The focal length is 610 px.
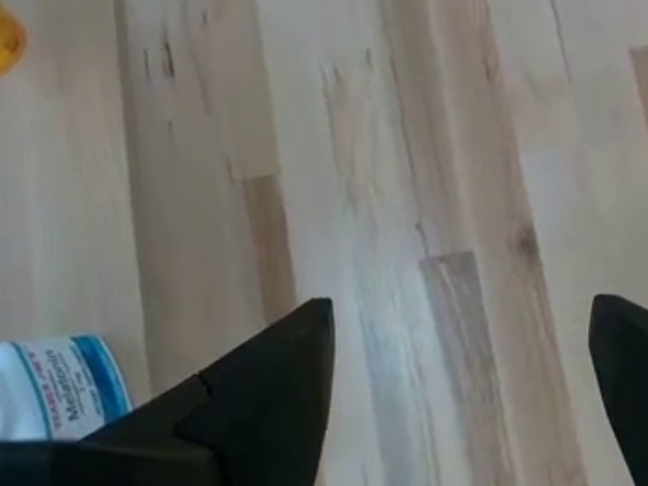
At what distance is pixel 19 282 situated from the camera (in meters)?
0.339

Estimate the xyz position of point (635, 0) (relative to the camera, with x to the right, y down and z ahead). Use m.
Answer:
(0.218, -0.170, 0.390)

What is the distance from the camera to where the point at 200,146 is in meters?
0.486

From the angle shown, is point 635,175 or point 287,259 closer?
point 635,175

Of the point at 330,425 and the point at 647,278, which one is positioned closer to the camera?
the point at 647,278

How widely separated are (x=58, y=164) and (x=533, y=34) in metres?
0.317

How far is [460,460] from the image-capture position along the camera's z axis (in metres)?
0.397

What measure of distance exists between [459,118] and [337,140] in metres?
0.091

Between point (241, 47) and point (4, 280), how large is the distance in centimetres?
24.7

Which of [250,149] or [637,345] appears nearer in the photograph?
[637,345]

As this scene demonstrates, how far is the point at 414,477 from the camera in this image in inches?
15.99

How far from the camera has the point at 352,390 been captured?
0.426 metres

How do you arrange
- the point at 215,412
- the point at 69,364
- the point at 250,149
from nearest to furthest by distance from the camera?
the point at 215,412 < the point at 69,364 < the point at 250,149

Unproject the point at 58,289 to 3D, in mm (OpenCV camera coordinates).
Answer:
(-134, 23, 331)

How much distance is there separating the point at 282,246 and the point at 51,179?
166mm

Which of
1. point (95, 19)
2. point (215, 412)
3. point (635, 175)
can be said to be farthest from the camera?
point (635, 175)

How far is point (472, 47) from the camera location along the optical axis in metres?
0.425

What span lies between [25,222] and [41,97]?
0.226 feet

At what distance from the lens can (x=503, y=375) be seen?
15.53 inches

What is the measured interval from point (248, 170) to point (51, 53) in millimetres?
159

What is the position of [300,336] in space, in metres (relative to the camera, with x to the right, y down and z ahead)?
(-0.003, 0.013, 0.089)

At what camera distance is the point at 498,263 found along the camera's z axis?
1.322ft

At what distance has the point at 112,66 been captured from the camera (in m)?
0.338
